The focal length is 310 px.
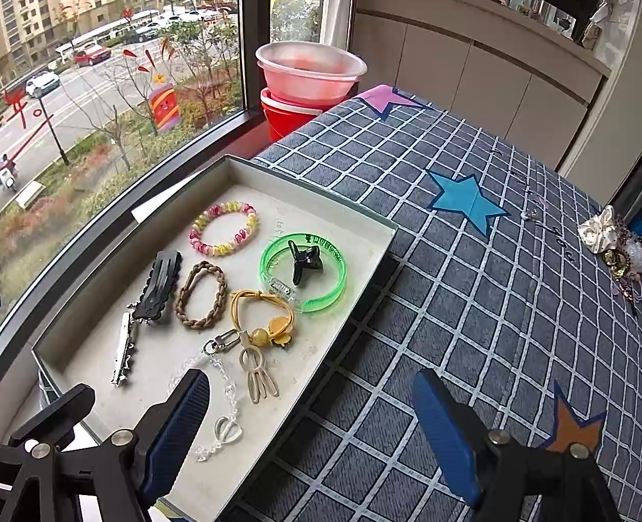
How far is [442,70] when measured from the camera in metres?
1.150

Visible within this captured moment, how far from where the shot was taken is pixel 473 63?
1046 mm

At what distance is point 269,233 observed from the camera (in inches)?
12.06

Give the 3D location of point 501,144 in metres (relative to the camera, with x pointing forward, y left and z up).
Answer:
(0.523, -0.362, 0.243)

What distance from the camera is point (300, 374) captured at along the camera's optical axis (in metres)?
0.227

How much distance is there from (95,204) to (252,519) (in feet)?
3.258

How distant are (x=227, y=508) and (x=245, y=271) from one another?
0.197 meters

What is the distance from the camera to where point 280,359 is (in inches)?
9.14

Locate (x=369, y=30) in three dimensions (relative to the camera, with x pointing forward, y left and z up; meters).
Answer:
(1.158, -0.235, 1.084)

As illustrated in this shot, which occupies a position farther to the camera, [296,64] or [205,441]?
[296,64]

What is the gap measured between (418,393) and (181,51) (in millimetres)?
1124

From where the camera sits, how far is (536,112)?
1.021 meters

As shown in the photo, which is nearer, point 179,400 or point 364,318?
point 179,400

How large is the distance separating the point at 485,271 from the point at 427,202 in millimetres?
112

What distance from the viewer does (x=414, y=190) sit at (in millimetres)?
380

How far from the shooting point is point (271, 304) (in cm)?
25.9
